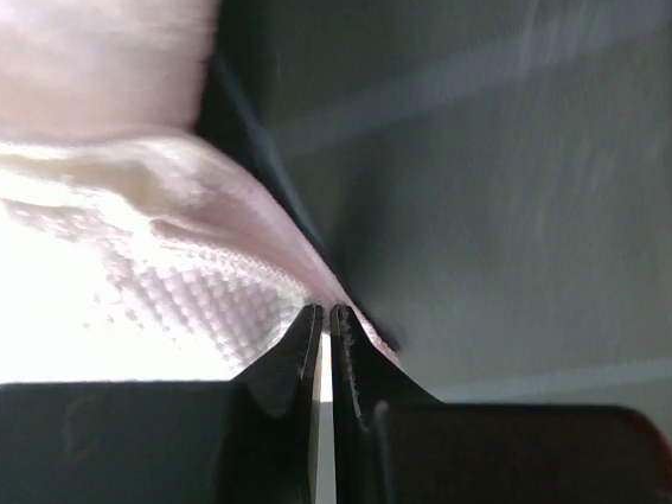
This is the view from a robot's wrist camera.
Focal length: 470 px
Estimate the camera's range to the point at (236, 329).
16.6 cm
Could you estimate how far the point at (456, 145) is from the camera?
11.6 cm
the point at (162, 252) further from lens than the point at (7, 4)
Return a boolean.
true
